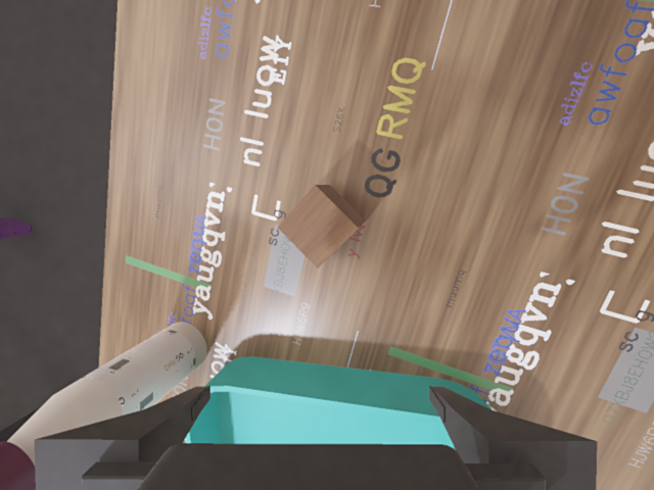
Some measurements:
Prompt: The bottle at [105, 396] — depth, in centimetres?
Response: 18.2 centimetres

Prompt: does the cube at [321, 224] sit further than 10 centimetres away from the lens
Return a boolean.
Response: true

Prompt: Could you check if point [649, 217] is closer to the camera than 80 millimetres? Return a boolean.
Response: false

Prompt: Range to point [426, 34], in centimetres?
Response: 18.1 centimetres

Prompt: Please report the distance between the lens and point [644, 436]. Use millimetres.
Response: 193 millimetres

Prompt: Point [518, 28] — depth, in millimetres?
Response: 170 millimetres

